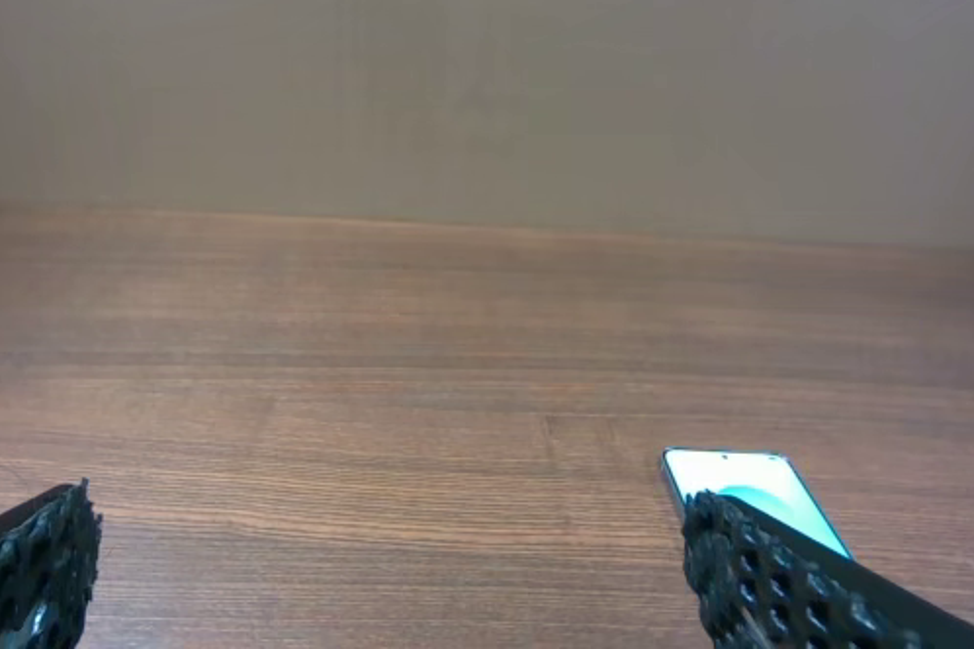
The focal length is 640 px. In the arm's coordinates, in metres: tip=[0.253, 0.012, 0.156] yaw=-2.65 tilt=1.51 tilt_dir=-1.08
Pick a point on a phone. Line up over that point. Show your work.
Phone: pixel (752, 475)
Spot straight below the gripper: below the image
Gap right in the image: about 0.192 m
Gap up in the image: about 0.181 m
Image right, in the arm's axes = (cos(yaw), sin(yaw)) = (cos(-2.65), sin(-2.65)) = (-0.882, -0.472)
Image up, in the arm's axes = (-sin(yaw), cos(yaw)) = (0.472, -0.882)
Move = gap right * image right + gap up * image up = 0.192 * (-0.882, -0.472) + 0.181 * (0.472, -0.882) = (-0.084, -0.250) m
Target = tip + move = (0.253, 0.012) + (-0.084, -0.250) = (0.169, -0.238) m
Length of the move = sqrt((-0.084)^2 + (-0.250)^2) = 0.264 m
Lined up to begin with (within 0.02 m)? 0.264 >= 0.02, so no
